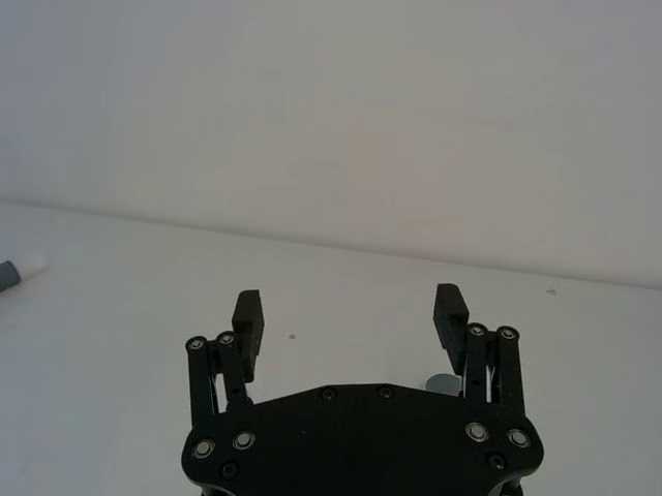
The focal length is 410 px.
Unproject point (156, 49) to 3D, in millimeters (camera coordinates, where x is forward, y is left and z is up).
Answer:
(396, 173, 196)

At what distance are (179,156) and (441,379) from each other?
359 millimetres

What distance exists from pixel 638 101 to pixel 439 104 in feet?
0.514

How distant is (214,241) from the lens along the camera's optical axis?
453mm

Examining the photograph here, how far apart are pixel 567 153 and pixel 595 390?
0.199m

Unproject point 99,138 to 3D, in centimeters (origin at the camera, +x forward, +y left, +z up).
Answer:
(46.4, 26.9, 12.6)

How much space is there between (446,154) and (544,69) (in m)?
0.104

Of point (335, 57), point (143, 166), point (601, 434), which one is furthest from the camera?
point (143, 166)

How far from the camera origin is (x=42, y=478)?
23.2 centimetres

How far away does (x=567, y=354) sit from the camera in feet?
1.054

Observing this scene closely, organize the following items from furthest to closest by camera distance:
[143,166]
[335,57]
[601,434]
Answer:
[143,166]
[335,57]
[601,434]

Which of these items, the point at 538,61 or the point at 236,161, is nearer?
the point at 538,61

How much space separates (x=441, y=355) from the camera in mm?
322

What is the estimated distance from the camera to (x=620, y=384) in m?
0.297

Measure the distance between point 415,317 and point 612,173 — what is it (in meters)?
0.216

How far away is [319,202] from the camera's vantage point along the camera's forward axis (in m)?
0.448

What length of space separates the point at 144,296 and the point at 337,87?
0.262 meters

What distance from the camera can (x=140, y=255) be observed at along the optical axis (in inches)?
16.67

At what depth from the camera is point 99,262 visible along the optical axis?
409mm

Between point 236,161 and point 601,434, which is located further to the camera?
point 236,161

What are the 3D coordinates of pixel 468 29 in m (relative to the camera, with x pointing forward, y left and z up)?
(0.326, -0.109, 0.177)

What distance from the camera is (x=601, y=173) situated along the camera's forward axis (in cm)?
35.8
